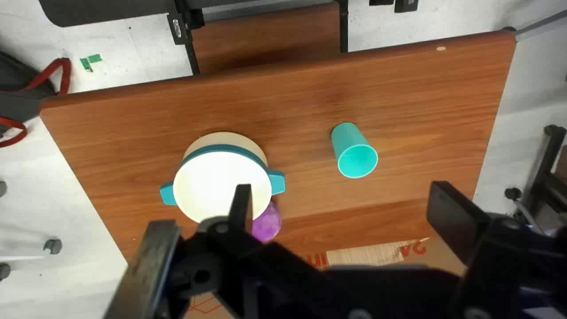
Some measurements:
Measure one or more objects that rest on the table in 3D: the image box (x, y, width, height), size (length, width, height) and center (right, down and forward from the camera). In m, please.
teal cup: [331, 123, 47, 56]; [0.054, 0.048, 0.062]; [0.088, -0.016, 0.427] m

